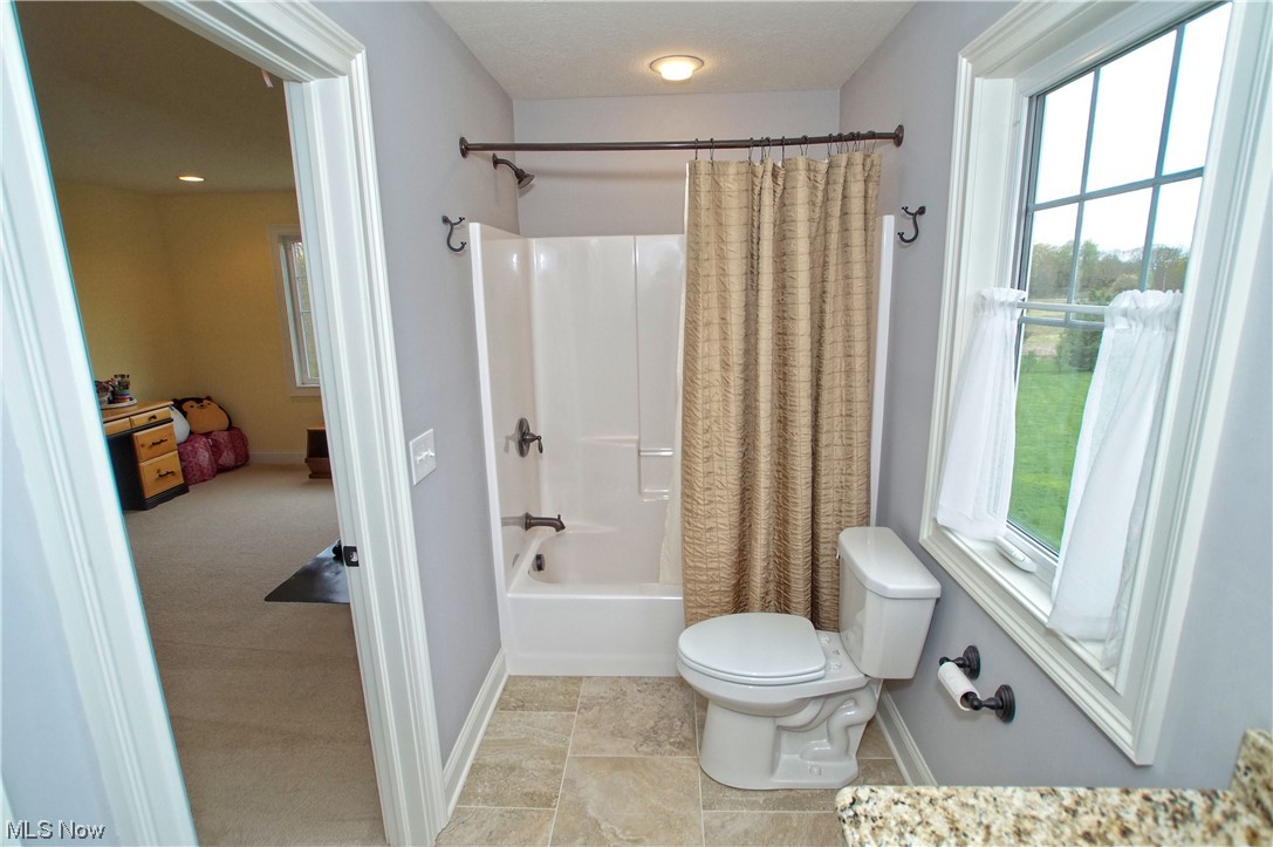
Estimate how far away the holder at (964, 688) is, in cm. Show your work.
Endpoints: (947, 657), (1004, 722)
Actual size ≈ 21.8 cm
Size in pixels = √((1004 - 947)² + (722 - 657)²) = 86 px
Focal length ≈ 570 px
Depth = focal length · actual size / size in pixels = 570 · 21.8 / 86 = 144.5 cm
